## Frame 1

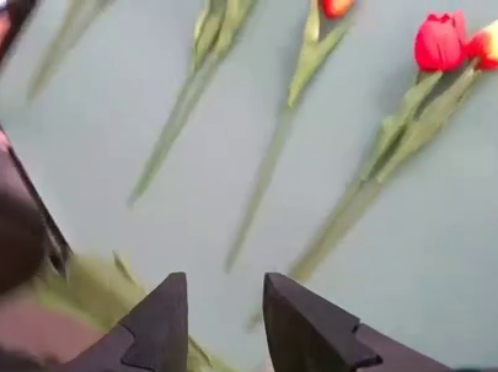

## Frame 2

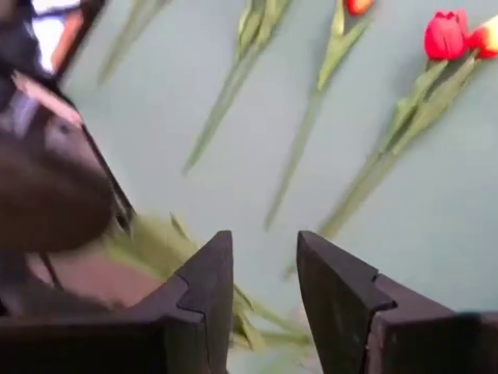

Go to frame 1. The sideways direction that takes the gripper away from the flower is left.
